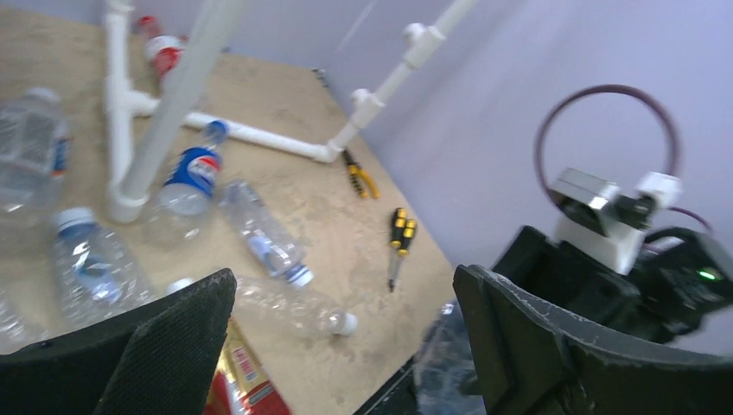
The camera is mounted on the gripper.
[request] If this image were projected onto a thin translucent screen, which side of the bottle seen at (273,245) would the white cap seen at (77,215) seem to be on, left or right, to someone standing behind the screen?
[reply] right
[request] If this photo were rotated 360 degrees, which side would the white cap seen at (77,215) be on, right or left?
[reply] left
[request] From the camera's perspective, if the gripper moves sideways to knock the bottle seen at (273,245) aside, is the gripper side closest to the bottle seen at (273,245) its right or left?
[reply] left
